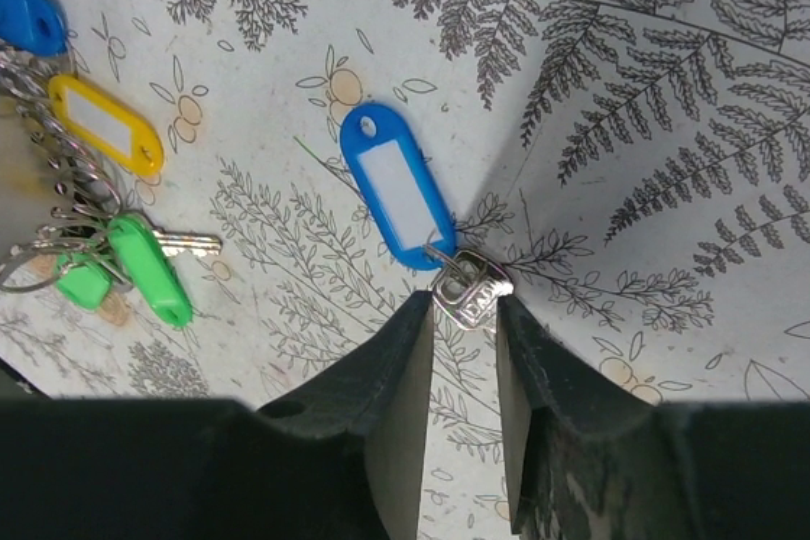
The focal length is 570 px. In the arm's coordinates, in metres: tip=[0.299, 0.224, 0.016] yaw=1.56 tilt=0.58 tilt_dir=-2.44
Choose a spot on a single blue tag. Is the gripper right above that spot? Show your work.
Single blue tag: at (399, 186)
Where the gripper would land: (478, 286)
Error right in the image ≈ -0.023 m
Error up in the image ≈ 0.027 m
Image right, in the arm's axes = (cos(yaw), sin(yaw)) = (cos(1.56), sin(1.56)) = (0.011, 1.000)
Image up, in the arm's axes = (-sin(yaw), cos(yaw)) = (-1.000, 0.011)
Move = error right * image right + error up * image up = -0.023 * (0.011, 1.000) + 0.027 * (-1.000, 0.011) = (-0.027, -0.023) m
New position = tip + move = (0.299, 0.224) + (-0.027, -0.023) = (0.272, 0.201) m
Distance to move = sqrt((-0.027)^2 + (-0.023)^2) = 0.035 m
Lined up (within 0.02 m)? 0.035 >= 0.02, so no
